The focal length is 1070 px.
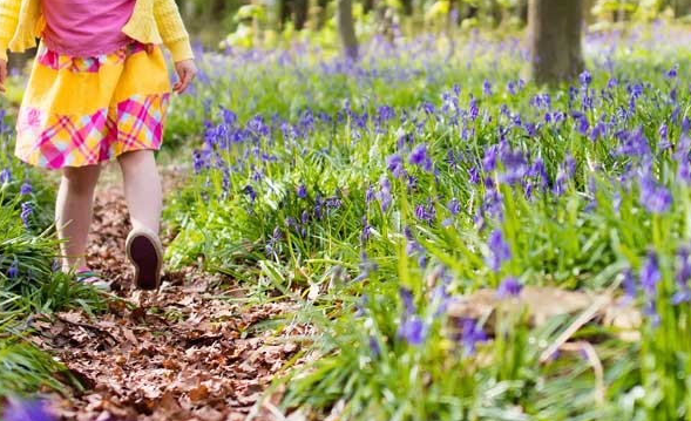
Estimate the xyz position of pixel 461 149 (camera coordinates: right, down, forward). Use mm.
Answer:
(486, -257, 4494)

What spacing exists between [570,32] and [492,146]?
8.84ft

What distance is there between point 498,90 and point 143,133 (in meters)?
2.36

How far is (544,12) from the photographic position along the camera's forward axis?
258 inches

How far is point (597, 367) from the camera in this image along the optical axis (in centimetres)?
253

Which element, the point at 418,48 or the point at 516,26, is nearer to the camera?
the point at 418,48

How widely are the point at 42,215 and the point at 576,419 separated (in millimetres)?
4040

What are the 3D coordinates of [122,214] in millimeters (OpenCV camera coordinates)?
(-1415, 19, 6833)

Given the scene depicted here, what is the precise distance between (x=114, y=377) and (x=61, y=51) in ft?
5.28

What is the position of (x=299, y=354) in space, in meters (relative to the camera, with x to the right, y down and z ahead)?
(-0.15, 0.48, 3.66)

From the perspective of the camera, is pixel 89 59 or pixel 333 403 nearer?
pixel 333 403

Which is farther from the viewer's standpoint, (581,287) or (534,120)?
(534,120)

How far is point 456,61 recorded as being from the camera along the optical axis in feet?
31.6

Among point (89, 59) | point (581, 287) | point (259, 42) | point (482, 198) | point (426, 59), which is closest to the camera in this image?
point (581, 287)

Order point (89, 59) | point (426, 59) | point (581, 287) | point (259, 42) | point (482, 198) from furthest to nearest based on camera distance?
point (259, 42), point (426, 59), point (89, 59), point (482, 198), point (581, 287)

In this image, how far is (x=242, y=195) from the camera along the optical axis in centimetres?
516

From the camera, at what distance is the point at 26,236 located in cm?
457

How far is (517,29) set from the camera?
14121 millimetres

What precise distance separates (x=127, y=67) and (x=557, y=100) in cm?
202

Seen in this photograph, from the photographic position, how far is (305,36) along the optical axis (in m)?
13.3

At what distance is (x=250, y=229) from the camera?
16.3 ft

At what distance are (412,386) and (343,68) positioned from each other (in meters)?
6.69

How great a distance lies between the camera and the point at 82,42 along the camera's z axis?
15.3ft
